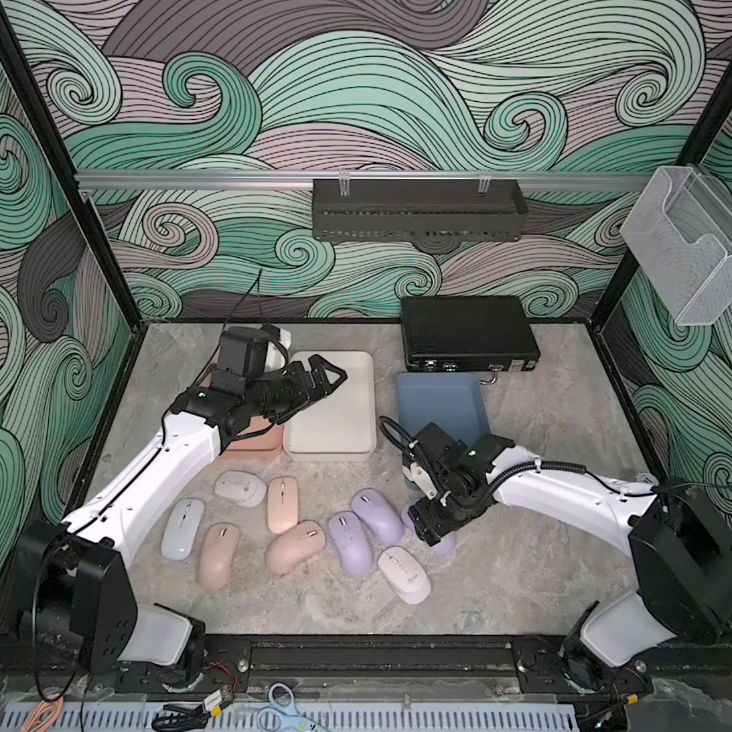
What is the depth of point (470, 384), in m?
1.081
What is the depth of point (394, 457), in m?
0.988
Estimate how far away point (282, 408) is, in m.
0.719
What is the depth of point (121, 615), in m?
0.438
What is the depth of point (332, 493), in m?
0.938
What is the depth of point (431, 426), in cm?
72.1
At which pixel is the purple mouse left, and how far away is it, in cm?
(355, 554), 84.5 cm
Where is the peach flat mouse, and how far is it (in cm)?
(282, 491), 91.8 cm
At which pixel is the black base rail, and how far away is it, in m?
(374, 664), 0.764 m
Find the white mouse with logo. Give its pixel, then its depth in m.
(401, 570), 0.821 m
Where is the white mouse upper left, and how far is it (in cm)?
(247, 489), 91.1 cm
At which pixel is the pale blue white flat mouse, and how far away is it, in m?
(177, 540), 0.869 m
